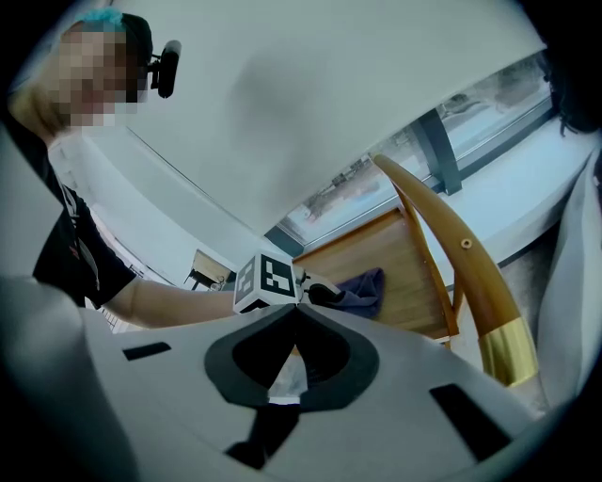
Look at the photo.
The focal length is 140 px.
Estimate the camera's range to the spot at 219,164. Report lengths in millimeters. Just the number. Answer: 530
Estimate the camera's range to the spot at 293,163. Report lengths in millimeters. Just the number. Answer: 471
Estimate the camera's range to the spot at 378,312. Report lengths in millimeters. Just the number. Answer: 205
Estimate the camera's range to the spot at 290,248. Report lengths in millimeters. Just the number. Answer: 937
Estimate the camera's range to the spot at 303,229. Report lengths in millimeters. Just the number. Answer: 1106
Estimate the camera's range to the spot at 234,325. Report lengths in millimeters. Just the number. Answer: 67
